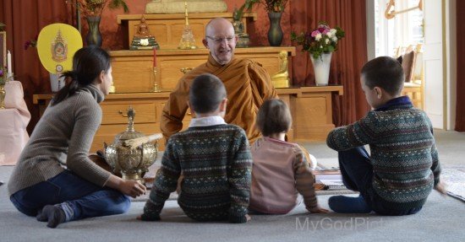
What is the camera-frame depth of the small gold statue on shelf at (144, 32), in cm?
651.2
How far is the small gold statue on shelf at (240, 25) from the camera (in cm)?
659.4
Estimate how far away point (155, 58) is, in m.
5.99
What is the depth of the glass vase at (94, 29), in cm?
654.7
